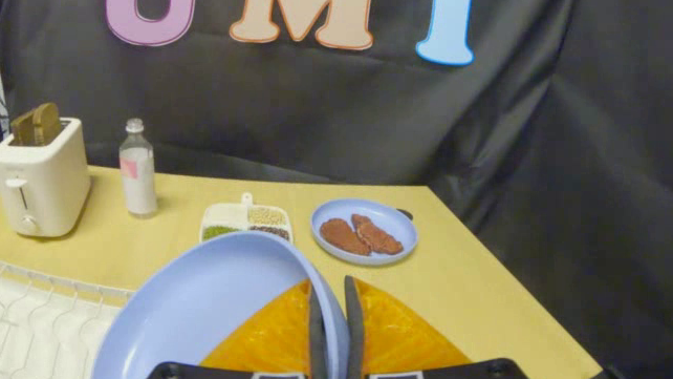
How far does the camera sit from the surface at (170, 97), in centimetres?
78.9 cm.

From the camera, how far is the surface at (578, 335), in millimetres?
765 mm.

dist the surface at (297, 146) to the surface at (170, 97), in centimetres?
37.4 cm.

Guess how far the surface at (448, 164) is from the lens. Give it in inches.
39.8 in.

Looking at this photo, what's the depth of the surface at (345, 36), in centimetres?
78.6 cm.

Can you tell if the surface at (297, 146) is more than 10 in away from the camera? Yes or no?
Yes.

